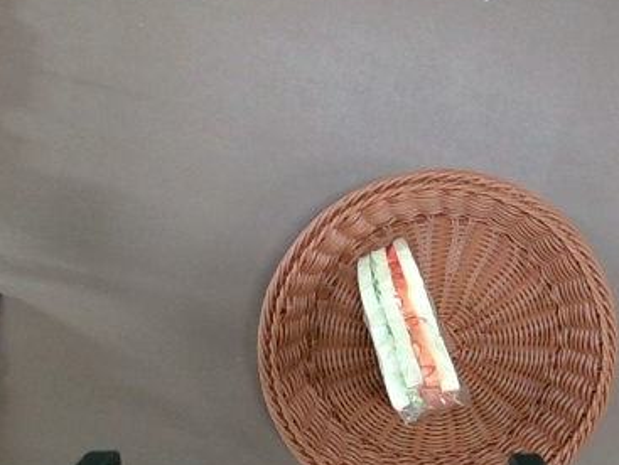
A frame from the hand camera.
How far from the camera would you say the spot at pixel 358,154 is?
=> 22.2 inches
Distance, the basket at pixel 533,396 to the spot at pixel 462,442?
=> 2.9 inches
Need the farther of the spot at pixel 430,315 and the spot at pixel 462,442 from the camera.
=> the spot at pixel 462,442
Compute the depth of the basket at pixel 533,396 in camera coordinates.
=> 21.9 inches
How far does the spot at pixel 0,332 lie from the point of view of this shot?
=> 23.6 inches
